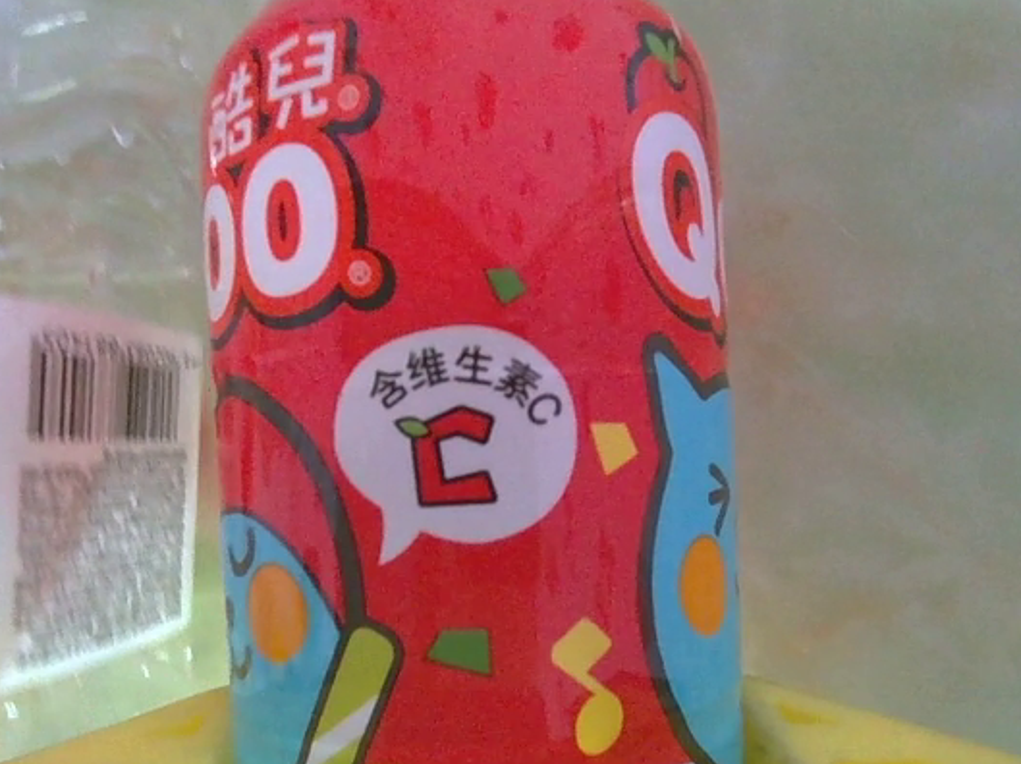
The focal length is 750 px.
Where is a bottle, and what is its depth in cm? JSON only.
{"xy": [462, 209], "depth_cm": 6.1}
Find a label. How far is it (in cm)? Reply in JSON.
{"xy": [29, 431], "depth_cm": 9.1}
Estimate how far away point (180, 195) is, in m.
0.14
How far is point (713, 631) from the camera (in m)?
0.07
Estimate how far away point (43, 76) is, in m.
0.15
